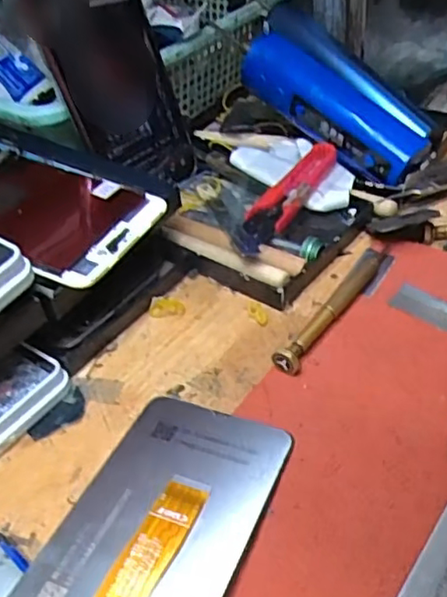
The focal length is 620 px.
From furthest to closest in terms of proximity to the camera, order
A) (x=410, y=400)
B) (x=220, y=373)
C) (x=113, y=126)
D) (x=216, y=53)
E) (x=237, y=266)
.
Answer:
(x=216, y=53)
(x=113, y=126)
(x=237, y=266)
(x=220, y=373)
(x=410, y=400)

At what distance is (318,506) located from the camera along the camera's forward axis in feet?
0.792

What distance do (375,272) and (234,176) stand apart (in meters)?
0.130

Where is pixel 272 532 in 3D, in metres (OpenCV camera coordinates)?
(0.019, 0.091, 0.235)

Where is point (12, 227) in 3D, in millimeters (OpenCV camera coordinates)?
(-110, -37, 337)

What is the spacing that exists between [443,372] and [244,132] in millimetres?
248

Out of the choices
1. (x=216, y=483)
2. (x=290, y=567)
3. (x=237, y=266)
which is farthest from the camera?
(x=237, y=266)

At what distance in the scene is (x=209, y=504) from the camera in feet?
0.791

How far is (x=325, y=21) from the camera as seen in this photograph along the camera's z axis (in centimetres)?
45.8

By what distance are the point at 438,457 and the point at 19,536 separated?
0.176 meters

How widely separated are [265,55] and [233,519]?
0.970ft

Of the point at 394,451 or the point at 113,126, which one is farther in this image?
the point at 113,126

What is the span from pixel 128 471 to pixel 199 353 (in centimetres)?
8.2

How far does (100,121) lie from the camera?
1.284 feet

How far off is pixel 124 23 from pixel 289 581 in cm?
32.1

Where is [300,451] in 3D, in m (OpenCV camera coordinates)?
(0.033, 0.066, 0.262)

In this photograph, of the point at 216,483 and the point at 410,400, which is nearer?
the point at 216,483

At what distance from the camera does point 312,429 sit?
0.890 ft

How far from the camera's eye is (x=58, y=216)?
0.339 metres

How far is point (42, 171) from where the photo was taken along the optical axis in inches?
13.92

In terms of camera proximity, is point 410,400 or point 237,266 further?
point 237,266

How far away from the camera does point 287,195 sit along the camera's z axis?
1.273 feet

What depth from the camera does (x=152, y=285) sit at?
0.354 meters
